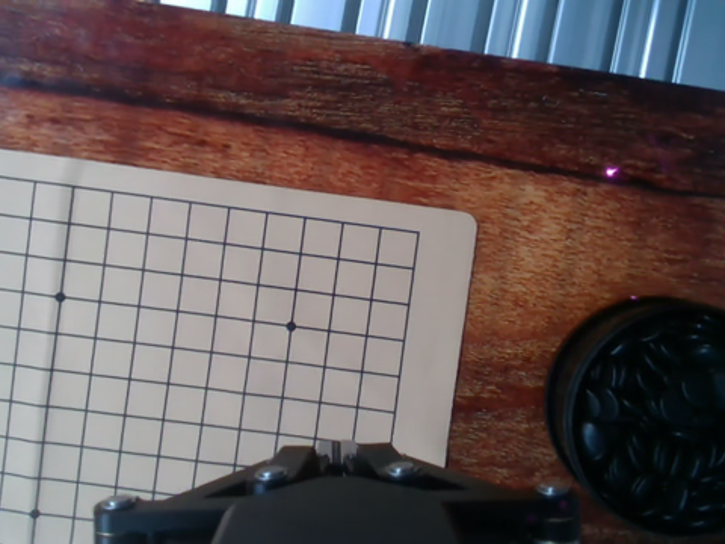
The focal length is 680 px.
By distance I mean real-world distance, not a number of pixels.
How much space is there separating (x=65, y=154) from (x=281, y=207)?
0.443 feet

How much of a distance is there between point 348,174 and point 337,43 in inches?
3.15

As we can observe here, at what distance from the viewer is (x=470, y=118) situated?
0.421 meters

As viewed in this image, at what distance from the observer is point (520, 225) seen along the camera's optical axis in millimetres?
426

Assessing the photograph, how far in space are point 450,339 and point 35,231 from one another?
0.865 ft

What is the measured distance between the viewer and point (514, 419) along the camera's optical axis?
43.1 cm

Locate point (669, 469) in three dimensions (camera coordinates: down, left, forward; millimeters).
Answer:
(111, -173, 391)

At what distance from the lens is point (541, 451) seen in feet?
1.419

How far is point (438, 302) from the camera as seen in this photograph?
1.395ft

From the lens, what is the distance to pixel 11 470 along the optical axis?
0.421m

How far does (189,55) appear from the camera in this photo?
0.413 metres

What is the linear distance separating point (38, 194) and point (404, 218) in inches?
8.81

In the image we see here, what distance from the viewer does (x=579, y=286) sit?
429 mm

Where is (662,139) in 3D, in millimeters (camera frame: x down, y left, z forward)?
(-81, -185, 425)

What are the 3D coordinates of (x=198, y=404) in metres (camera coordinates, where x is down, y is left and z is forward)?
(0.082, 0.102, 0.423)

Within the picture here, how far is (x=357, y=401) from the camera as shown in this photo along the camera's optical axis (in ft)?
1.399

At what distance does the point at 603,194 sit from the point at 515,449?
0.551ft
